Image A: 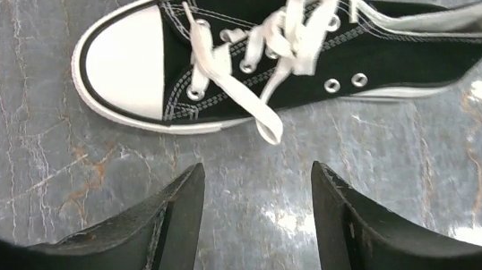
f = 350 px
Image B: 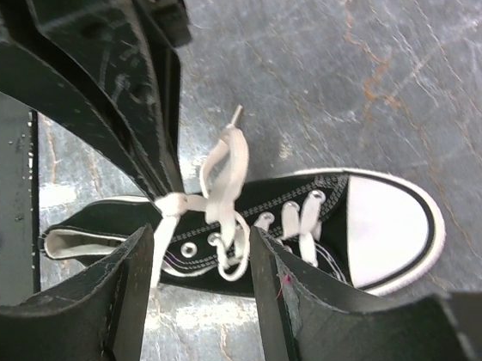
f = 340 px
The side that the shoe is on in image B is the right.
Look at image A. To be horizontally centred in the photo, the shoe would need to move right.
